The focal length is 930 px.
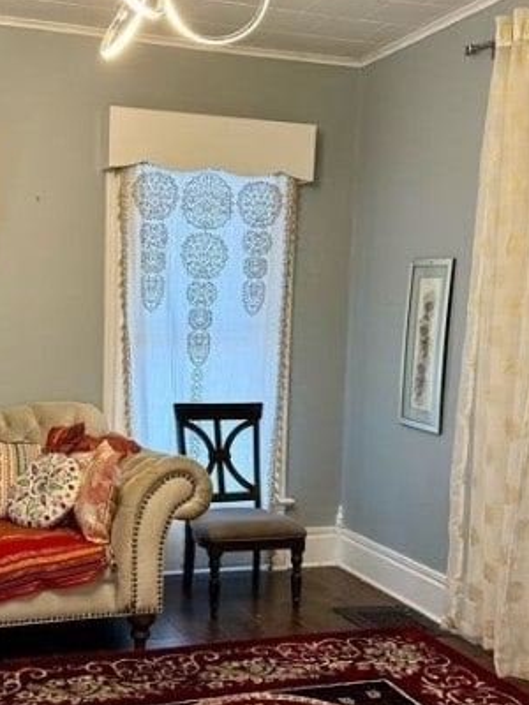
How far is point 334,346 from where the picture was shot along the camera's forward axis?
5.18 m

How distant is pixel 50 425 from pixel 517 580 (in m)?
2.16

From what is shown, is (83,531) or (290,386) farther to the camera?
(290,386)

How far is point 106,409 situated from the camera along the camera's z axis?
4.63 metres

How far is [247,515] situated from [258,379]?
840 mm

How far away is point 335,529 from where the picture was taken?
17.1 ft

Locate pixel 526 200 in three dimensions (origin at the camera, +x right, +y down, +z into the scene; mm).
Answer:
(1009, -587, 3741)

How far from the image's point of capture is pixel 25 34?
4.40m

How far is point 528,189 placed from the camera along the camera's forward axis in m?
3.74

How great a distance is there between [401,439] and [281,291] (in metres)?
0.99

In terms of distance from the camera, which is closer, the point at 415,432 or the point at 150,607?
the point at 150,607

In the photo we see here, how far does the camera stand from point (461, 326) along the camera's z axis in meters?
4.28

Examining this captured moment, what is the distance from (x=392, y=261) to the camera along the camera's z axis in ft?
15.8

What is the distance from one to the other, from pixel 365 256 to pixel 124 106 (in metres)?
1.49

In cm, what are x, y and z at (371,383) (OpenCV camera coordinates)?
(56, 17, 500)

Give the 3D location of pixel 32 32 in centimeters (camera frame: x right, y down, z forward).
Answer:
(-111, -152, 442)

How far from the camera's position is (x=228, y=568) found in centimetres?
487

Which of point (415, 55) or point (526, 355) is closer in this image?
point (526, 355)

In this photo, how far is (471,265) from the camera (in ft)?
13.7

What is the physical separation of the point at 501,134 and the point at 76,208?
6.58 ft

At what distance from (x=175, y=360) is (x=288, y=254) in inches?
32.4
